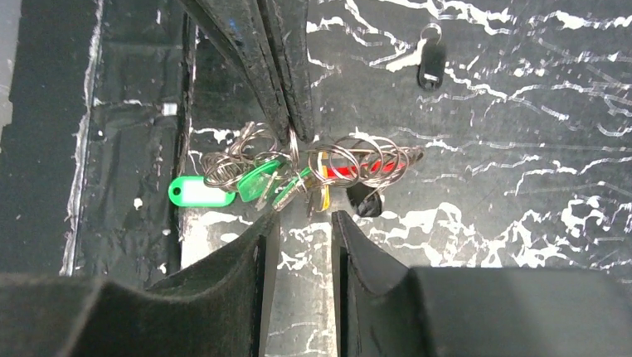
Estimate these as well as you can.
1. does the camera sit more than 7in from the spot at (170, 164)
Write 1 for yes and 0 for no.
1
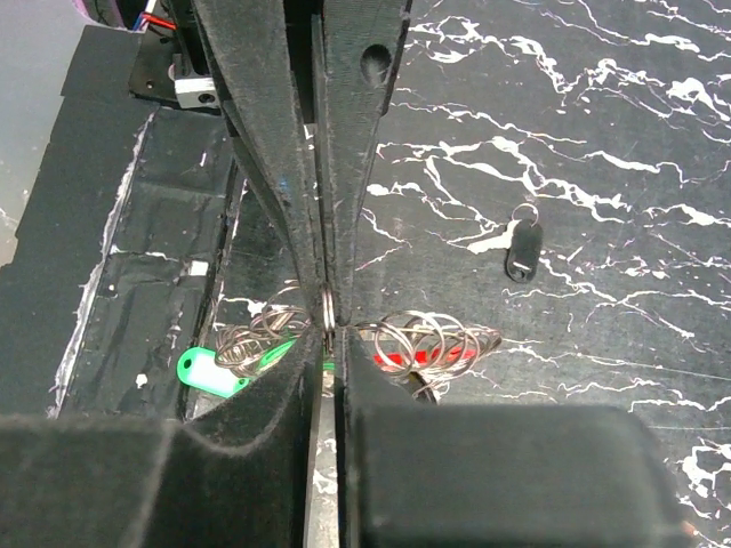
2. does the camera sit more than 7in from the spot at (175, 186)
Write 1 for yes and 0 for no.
1
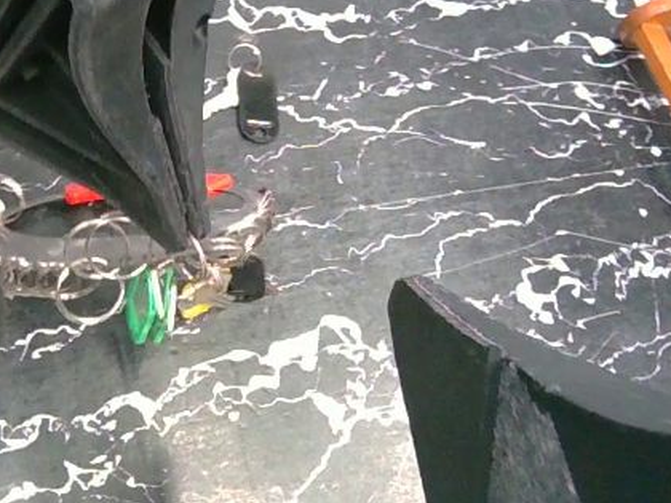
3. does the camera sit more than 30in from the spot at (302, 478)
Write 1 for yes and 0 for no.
0
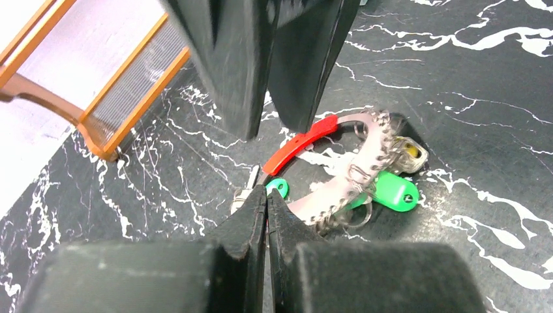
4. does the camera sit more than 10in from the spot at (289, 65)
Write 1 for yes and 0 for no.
0
